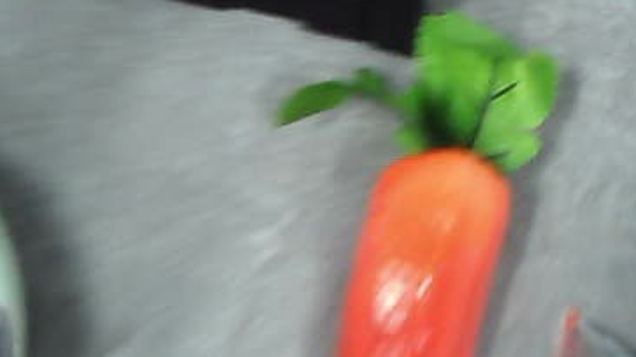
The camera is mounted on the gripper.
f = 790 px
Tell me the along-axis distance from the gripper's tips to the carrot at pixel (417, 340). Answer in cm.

5.5 cm

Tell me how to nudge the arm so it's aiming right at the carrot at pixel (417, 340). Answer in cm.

right by 3.2 cm and down by 3.8 cm

